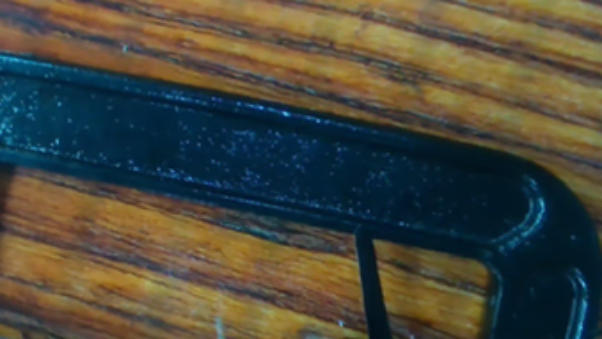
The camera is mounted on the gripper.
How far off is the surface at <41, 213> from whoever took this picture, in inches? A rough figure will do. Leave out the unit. 13
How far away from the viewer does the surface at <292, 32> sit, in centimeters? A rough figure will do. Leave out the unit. 33
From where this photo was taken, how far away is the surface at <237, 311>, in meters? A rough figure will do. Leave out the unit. 0.34
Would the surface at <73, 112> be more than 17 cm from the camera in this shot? yes
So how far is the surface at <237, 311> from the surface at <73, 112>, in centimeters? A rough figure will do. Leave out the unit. 11
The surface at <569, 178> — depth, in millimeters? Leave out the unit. 340
